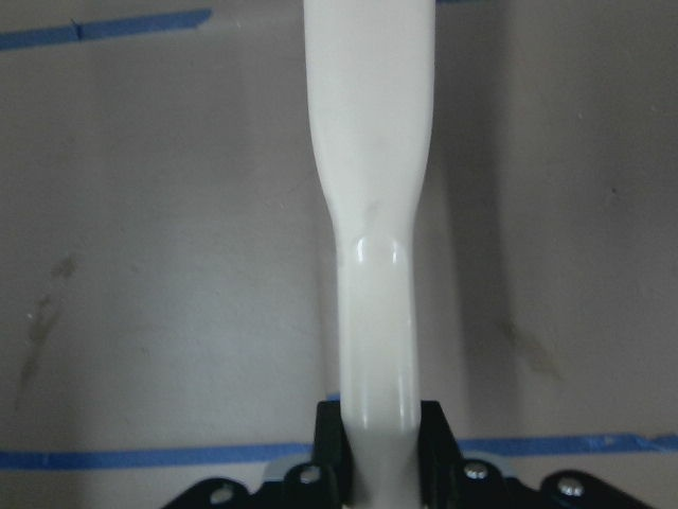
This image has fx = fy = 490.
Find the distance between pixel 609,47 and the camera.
Looks like 26.4 centimetres.
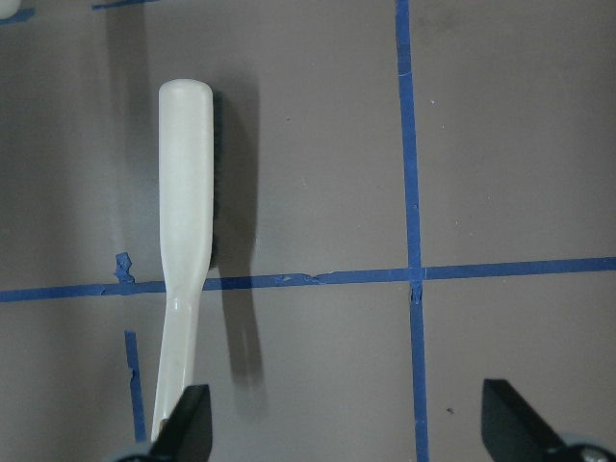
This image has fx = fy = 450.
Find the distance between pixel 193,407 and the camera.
Looks like 12.8 centimetres.
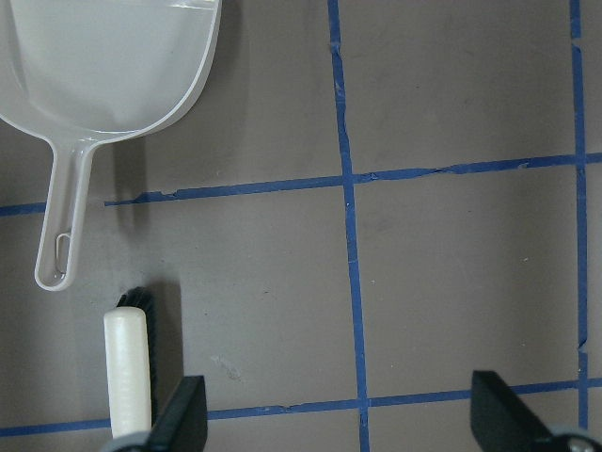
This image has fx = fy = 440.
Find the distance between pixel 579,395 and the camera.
Looks like 47.1 centimetres.
